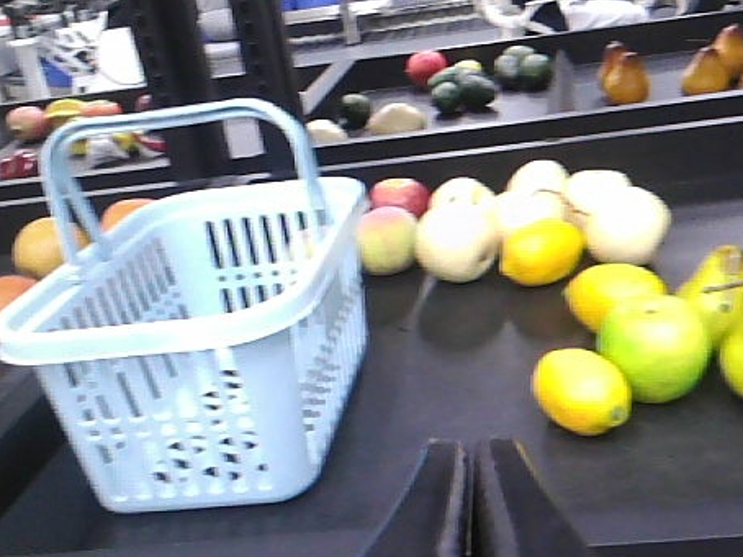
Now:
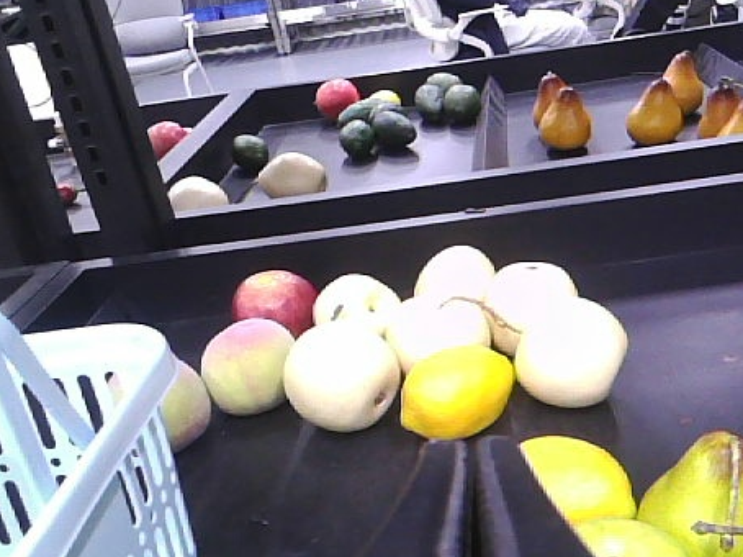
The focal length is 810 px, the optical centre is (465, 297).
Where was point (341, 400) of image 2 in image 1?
[457, 254]
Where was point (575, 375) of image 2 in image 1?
[628, 239]
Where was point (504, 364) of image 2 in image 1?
[577, 233]
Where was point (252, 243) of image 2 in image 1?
[377, 162]
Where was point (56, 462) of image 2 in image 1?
[272, 275]
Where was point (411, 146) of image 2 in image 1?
[491, 105]
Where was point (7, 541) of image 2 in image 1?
hidden
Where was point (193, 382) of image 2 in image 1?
hidden
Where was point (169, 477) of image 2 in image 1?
[356, 275]
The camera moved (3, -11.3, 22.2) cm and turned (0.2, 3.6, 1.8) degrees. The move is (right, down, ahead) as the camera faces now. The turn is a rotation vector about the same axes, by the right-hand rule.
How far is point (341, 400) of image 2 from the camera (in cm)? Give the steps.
In image 1: (457, 254)
Lens distortion: small
Corrected for the turn = (457, 254) rotated by (-0.2, -3.6, -1.8) degrees = (405, 258)
Parallax in y = 258 − 400 = -142 px
Pixels from centre = 258 − 297 = -39 px
Depth = (focal length × move down − pixels from centre × move ahead) ÷ parallax = (810 × (-11.3) − (-39) × 22.2) ÷ (-142) = (-9153 − (-865.8)) ÷ (-142) = -8287.2 ÷ (-142) = 58.4 cm
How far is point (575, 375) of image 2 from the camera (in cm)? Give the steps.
In image 1: (628, 239)
Lens distortion: small
Corrected for the turn = (628, 239) rotated by (-0.2, -3.6, -1.8) degrees = (574, 238)
Parallax in y = 238 − 375 = -137 px
Pixels from centre = 238 − 297 = -59 px
Depth = (focal length × move down − pixels from centre × move ahead) ÷ parallax = (810 × (-11.3) − (-59) × 22.2) ÷ (-137) = (-9153 − (-1309.8)) ÷ (-137) = -7843.2 ÷ (-137) = 57.2 cm
